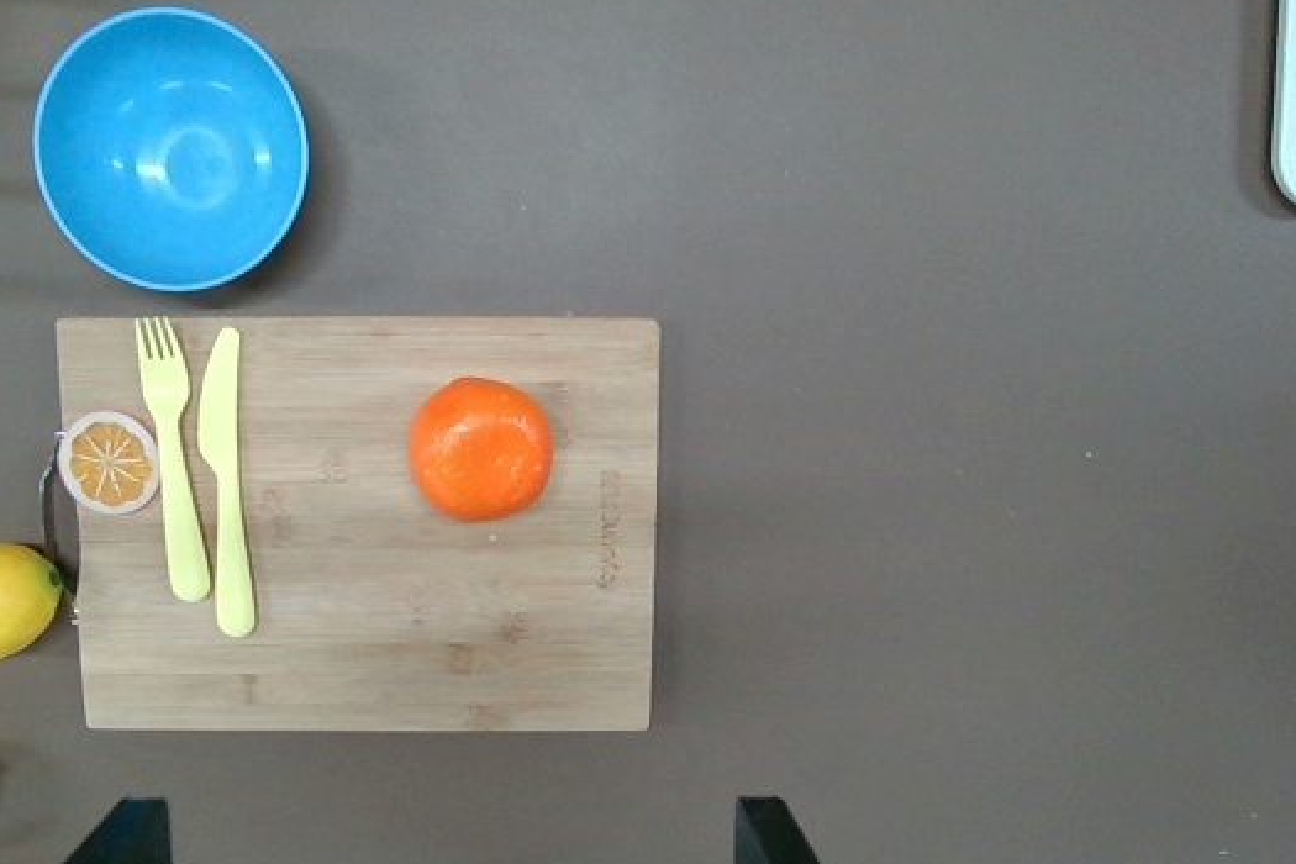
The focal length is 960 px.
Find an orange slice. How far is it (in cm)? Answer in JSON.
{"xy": [104, 448], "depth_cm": 52.5}
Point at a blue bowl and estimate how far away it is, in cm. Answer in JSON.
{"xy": [171, 149], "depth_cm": 50.5}
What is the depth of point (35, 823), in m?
0.574
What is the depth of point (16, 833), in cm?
57.5
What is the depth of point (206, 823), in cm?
57.6
